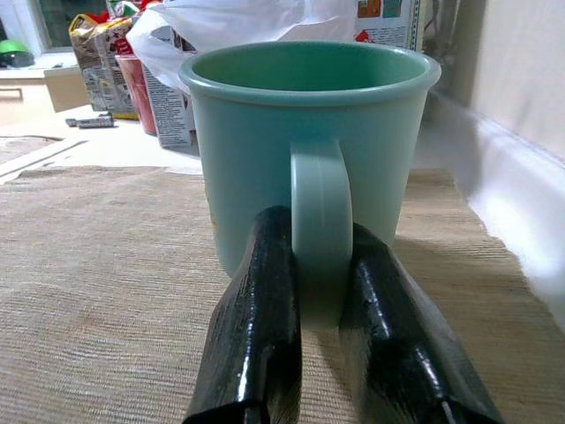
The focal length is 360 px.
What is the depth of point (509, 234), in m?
0.167
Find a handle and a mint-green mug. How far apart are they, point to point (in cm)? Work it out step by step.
Handle: pixel (322, 221), depth ≈ 7.0 cm
Mint-green mug: pixel (309, 124), depth ≈ 8.9 cm
Difference across the image ≈ 2.3 cm
Depth difference = 8.9 - 7.0 = 1.9 cm
Total distance = √(difference across the image² + depth difference²) = √(2.3² + 1.9²) = 3.0 cm
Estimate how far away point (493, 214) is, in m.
0.186
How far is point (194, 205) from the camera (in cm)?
21.9
